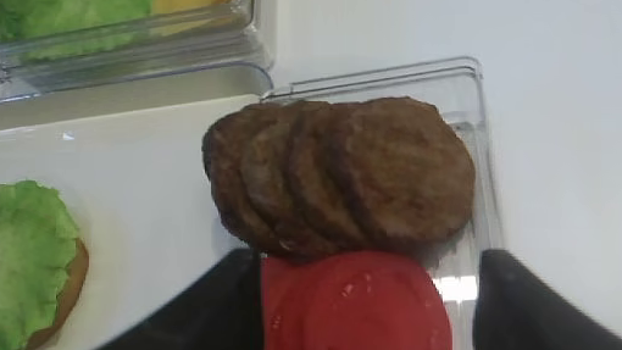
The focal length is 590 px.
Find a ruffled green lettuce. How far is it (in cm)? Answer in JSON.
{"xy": [27, 228], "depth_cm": 38.1}
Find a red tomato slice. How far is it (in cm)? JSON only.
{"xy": [376, 328], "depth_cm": 29.3}
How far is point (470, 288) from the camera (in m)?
0.329
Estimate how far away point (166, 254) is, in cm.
37.5
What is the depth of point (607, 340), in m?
0.083
